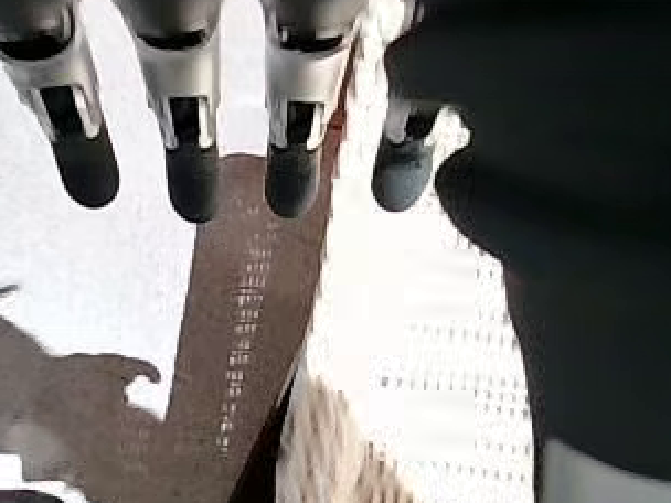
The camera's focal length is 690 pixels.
1. Distance from camera: which is greater, pixel (301, 378) or pixel (84, 490)?
Pixel (84, 490).
2. Where along the depth axis is pixel (329, 276), counting from the camera?
Around 21 cm.
3. Which is nearest the camera out of pixel (124, 245) and pixel (411, 34)?
Pixel (411, 34).
4. What distance is there between pixel (621, 453) and pixel (411, 34)?
Around 4 cm.
